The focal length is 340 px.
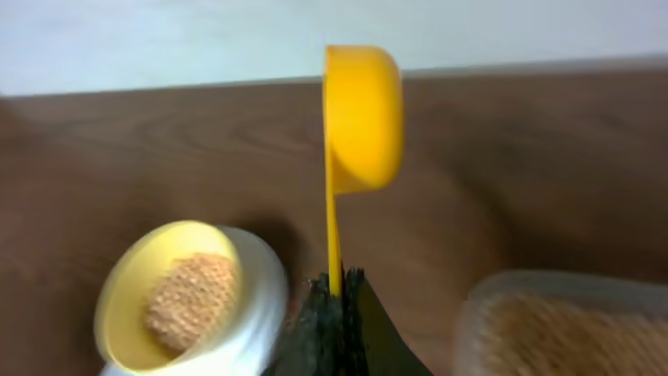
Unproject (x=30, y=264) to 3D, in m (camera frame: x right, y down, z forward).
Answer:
(-0.399, 0.105, 0.446)

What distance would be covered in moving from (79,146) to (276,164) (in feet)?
1.278

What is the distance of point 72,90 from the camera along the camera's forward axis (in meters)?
0.683

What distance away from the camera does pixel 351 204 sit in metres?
0.366

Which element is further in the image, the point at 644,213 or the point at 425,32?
the point at 425,32

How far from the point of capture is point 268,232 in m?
0.374

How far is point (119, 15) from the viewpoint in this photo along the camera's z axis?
49.1 cm

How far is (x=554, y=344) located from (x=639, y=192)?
18.0 cm

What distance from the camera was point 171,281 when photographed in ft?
1.020

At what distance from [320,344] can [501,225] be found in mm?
290

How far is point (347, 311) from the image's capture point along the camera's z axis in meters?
0.080

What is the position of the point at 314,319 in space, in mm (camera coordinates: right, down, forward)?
(-4, 30, 77)

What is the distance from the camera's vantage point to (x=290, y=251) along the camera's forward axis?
35.4 centimetres

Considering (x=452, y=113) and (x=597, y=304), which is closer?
(x=597, y=304)

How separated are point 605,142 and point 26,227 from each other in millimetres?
740

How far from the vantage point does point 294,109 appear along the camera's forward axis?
1.565 ft

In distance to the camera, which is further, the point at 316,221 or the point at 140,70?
the point at 140,70
